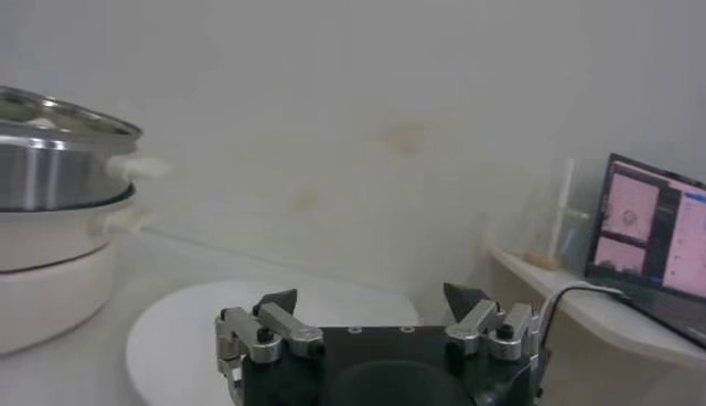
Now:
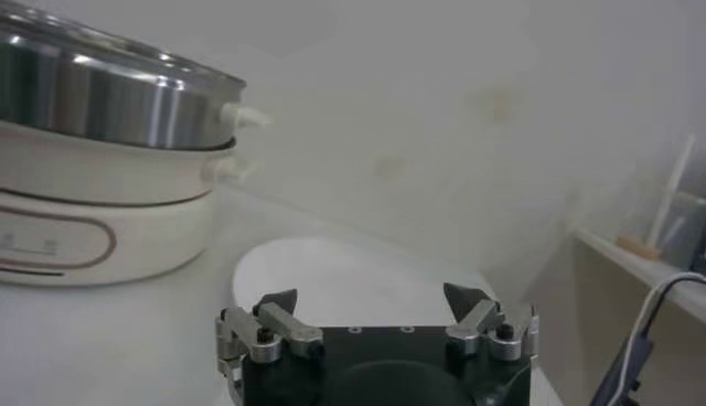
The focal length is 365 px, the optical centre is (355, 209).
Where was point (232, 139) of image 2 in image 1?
[129, 188]
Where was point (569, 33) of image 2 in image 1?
[462, 73]
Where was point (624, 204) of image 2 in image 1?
[528, 222]
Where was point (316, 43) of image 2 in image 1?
[228, 86]
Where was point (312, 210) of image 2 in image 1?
[237, 249]
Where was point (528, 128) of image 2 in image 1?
[436, 158]
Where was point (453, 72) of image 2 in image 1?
[363, 110]
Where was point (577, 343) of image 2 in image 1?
hidden
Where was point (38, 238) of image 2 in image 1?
out of view
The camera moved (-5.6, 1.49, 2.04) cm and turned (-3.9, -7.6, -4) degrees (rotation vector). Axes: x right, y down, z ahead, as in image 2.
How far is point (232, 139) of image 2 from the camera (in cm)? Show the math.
In image 1: (129, 188)
Lens distortion: small
With the camera's turn undone = (129, 188) rotated by (3.9, 7.6, 4) degrees = (193, 152)
Disparity in x = 193 − 232 = -39 px
Pixels from centre = 193 − 355 = -162 px
Depth = (focal length × move right − pixels from centre × move ahead) / disparity = (365 × (-5.6) − (-162) × 2.04) / (-39) = (-2044 − (-330.48)) / (-39) = -1713.52 / (-39) = 43.9 cm
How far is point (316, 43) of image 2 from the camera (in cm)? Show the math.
In image 1: (228, 86)
Lens distortion: small
With the camera's turn undone = (228, 86) rotated by (3.9, 7.6, 4) degrees = (287, 56)
Disparity in x = 287 − 316 = -29 px
Pixels from centre = 287 − 355 = -68 px
Depth = (focal length × move right − pixels from centre × move ahead) / disparity = (365 × (-5.6) − (-68) × 2.04) / (-29) = (-2044 − (-138.72)) / (-29) = -1905.28 / (-29) = 65.7 cm
